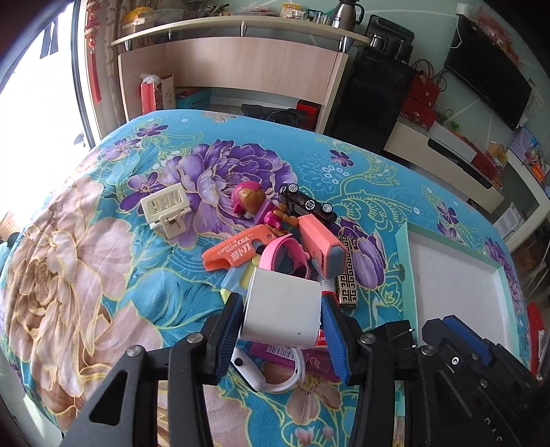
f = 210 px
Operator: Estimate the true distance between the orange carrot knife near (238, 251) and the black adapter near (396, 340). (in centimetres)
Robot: 15.2 cm
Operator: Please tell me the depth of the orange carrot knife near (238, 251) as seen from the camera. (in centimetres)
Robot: 18.3 cm
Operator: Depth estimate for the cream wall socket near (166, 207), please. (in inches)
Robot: 7.7 in
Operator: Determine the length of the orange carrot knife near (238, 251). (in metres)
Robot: 0.074 m
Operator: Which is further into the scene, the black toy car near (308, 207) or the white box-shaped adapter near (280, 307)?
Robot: the black toy car
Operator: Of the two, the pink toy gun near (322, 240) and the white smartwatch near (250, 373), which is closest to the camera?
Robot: the white smartwatch
